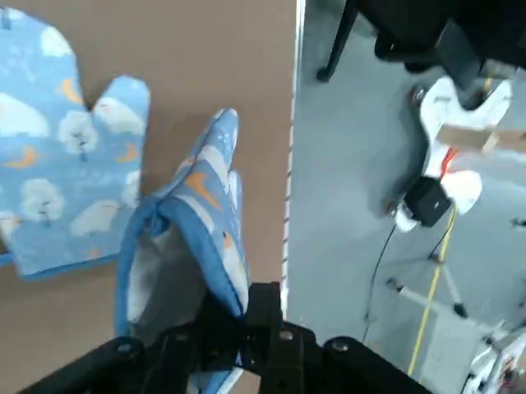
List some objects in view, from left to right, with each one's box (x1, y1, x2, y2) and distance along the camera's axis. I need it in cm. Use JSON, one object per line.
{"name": "cardboard piece", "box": [0, 0, 297, 392], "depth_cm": 36.3}
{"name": "metal stand", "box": [386, 258, 505, 394], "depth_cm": 199.8}
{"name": "black box", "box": [404, 176, 451, 227], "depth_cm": 169.4}
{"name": "cardboard piece", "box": [437, 125, 526, 153], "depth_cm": 159.8}

